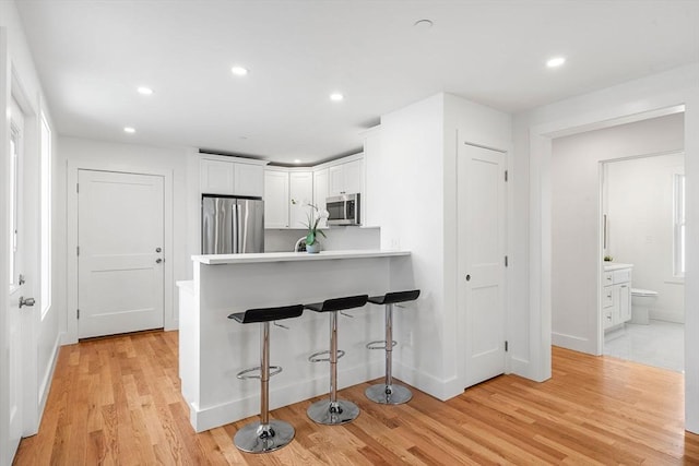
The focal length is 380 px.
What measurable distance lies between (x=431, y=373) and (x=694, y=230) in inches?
81.2

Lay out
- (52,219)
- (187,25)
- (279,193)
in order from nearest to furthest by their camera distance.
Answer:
1. (187,25)
2. (52,219)
3. (279,193)

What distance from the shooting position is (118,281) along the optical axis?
477 centimetres

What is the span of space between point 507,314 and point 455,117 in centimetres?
187

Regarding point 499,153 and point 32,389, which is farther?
point 499,153

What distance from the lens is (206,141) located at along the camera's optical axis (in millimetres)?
4594

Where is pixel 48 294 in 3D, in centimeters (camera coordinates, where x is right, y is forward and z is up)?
(-283, 358, -58)

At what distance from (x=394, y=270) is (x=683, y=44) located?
8.05ft

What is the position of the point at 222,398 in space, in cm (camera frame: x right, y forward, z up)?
(-87, 261, -114)

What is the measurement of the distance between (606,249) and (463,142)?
4030mm

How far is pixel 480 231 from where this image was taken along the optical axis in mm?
3299

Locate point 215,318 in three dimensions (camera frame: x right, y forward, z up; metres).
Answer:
(-0.91, 2.59, -0.58)

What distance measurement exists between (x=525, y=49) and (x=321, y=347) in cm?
253

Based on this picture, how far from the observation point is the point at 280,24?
203 cm

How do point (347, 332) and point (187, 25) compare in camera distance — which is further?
point (347, 332)

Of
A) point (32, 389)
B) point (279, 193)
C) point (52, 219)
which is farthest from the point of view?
point (279, 193)

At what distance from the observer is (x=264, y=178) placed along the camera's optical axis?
577 cm

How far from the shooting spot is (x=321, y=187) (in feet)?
18.9

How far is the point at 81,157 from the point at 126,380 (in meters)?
2.80

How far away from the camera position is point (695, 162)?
2500mm

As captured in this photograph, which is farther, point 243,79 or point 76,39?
point 243,79

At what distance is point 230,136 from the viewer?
4395 mm

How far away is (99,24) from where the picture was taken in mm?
2023
